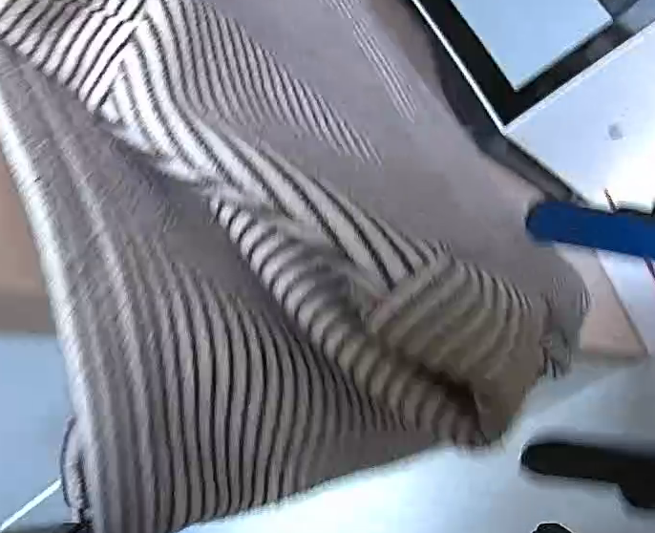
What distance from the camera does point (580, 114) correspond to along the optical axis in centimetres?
42.7

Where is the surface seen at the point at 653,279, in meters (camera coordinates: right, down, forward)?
(0.254, 0.005, 0.511)

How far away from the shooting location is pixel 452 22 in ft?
1.45

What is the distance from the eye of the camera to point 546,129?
0.43m

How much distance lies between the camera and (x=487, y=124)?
429 millimetres

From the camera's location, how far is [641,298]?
1.698ft

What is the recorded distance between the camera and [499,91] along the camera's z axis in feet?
1.38

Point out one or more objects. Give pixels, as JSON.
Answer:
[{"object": "garment", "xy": [193, 129]}]

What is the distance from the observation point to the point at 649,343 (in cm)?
51.6

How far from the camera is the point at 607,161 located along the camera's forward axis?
500 mm
